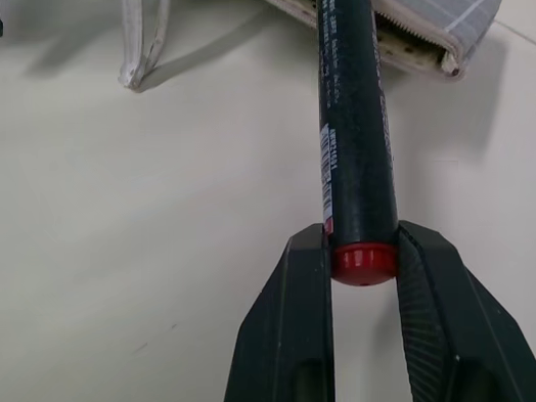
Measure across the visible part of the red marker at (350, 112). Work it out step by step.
Real size ≈ 1.7 cm
Endpoints: (320, 115), (385, 109)
Size in pixels = √((385 − 320)² + (115 − 109)²) = 65 px
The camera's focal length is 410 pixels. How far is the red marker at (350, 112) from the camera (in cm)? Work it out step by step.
Depth = focal length × real size ÷ size in pixels = 410 × 1.7 ÷ 65 = 10.7 cm
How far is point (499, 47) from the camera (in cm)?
27.6
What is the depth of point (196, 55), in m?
0.21
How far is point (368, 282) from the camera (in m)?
0.09
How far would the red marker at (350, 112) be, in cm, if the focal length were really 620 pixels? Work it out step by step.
Depth = focal length × real size ÷ size in pixels = 620 × 1.7 ÷ 65 = 16.2 cm
